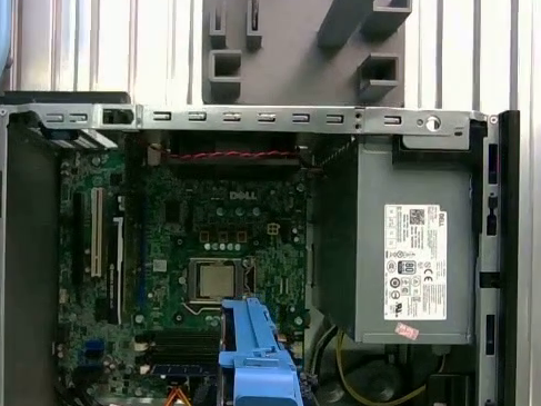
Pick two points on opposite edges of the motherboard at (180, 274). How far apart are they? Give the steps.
Physical size ≈ 24.2 cm
Opposite edges: (60, 272), (305, 278)
Apparent size = √((305 - 60)² + (278 - 272)²) = 245 px
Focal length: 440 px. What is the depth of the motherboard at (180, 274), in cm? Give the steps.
Depth = focal length × physical size / apparent size = 440 × 24.2 / 245 = 43.5 cm
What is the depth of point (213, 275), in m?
0.430
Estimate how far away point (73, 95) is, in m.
0.311
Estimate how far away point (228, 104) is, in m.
0.447
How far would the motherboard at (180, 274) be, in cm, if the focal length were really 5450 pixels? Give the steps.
Depth = focal length × physical size / apparent size = 5450 × 24.2 / 245 = 538.3 cm
